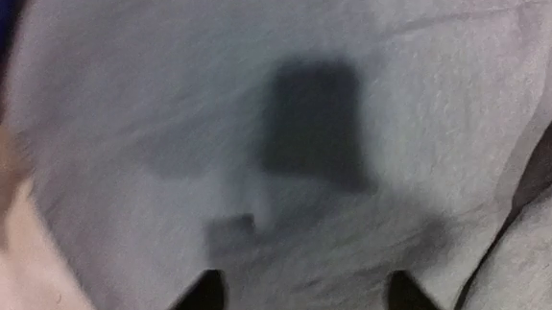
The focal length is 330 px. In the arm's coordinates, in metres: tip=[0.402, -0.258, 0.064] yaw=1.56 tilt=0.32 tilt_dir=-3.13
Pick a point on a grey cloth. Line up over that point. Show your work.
Grey cloth: at (298, 95)
Where the gripper would land: (306, 220)
Offset right in the picture ≈ -0.004 m
Offset up in the picture ≈ 0.057 m
Picture right, in the arm's axes = (cos(yaw), sin(yaw)) = (cos(1.56), sin(1.56)) = (0.011, 1.000)
Picture up, in the arm's axes = (-sin(yaw), cos(yaw)) = (-1.000, 0.011)
Move = offset right × picture right + offset up × picture up = -0.004 × (0.011, 1.000) + 0.057 × (-1.000, 0.011) = (-0.057, -0.003) m
Goal = tip + move = (0.402, -0.258) + (-0.057, -0.003) = (0.345, -0.261) m
Distance to move = √((-0.057)² + (-0.003)²) = 0.057 m
Lined up before moving (within 0.02 m)? 0.057 ≥ 0.02, so no
